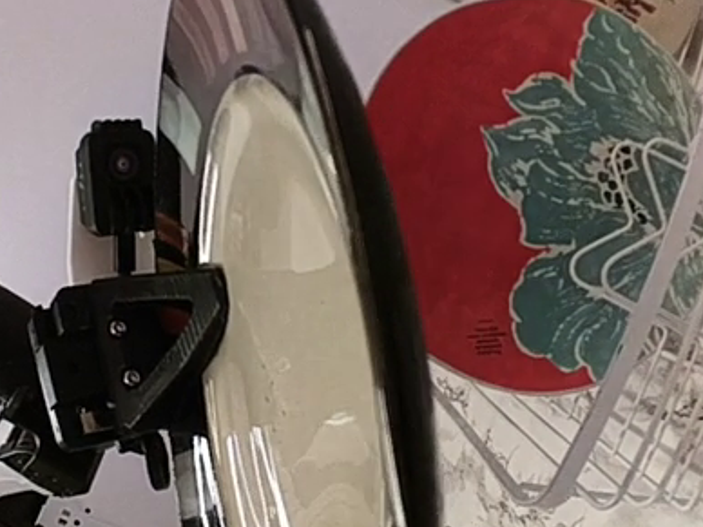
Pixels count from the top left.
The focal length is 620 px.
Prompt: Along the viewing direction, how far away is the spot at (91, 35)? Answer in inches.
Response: About 29.1in

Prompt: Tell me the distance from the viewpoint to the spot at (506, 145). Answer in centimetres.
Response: About 32.6cm

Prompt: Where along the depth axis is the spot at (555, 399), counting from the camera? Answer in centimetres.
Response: About 44.2cm

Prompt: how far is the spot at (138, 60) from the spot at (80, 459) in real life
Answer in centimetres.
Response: About 57.6cm

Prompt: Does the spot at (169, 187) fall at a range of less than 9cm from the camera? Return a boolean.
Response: False

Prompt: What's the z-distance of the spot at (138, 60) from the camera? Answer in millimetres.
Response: About 753mm

